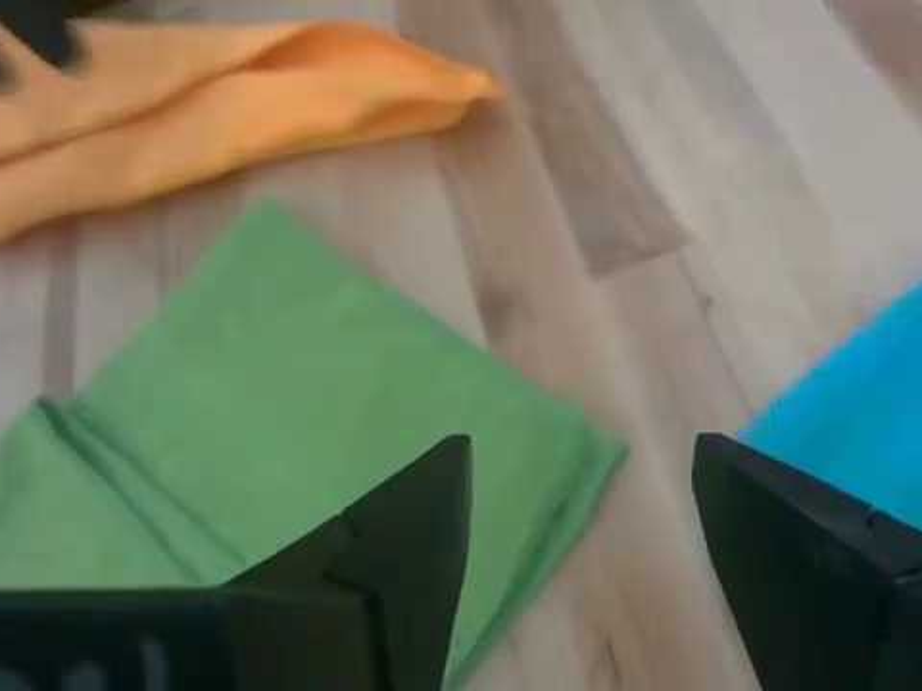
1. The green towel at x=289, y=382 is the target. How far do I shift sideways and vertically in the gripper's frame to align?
Shift 0.10m to the left and 0.04m down.
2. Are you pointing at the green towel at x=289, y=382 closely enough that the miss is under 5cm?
No
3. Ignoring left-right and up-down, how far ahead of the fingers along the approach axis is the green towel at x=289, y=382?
0.12m or so.
